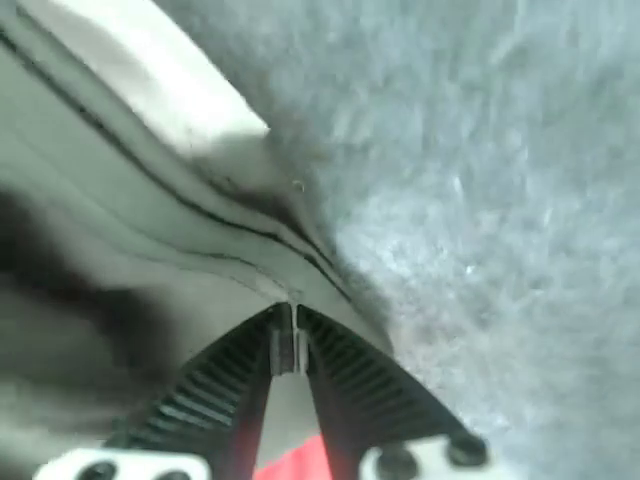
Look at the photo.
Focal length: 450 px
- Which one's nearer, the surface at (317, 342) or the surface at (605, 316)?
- the surface at (317, 342)
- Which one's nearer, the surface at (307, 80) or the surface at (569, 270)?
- the surface at (307, 80)
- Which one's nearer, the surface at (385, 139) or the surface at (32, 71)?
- the surface at (32, 71)
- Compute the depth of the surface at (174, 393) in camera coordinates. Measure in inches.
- 3.7 inches
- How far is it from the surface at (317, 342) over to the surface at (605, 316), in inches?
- 4.2 inches
